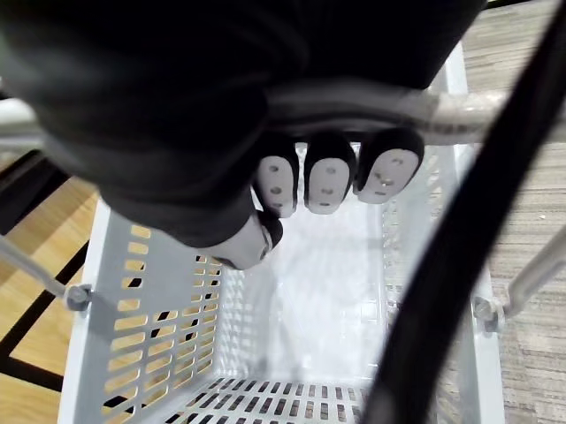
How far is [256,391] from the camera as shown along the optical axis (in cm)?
29.9

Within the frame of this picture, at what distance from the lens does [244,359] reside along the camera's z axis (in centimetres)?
34.2

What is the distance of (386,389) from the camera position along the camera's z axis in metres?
0.07

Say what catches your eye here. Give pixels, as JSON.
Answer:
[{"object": "basket", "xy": [158, 291]}]

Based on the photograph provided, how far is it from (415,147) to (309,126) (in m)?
0.03

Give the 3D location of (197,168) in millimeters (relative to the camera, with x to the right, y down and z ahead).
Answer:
(-16, -11, 56)

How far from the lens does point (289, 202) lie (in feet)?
0.34

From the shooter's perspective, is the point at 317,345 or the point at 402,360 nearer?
the point at 402,360

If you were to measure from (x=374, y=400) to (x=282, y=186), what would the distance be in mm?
72

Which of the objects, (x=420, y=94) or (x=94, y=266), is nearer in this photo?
(x=420, y=94)

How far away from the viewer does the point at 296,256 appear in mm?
367

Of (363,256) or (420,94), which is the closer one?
(420,94)

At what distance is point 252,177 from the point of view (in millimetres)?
77

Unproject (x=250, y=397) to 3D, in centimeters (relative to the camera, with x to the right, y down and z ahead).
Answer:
(-2.7, 18.9, 28.8)

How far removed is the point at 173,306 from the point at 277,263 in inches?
5.79

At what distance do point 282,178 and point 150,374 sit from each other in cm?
24.2

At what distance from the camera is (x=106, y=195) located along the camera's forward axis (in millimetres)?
62

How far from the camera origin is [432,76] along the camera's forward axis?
0.07m
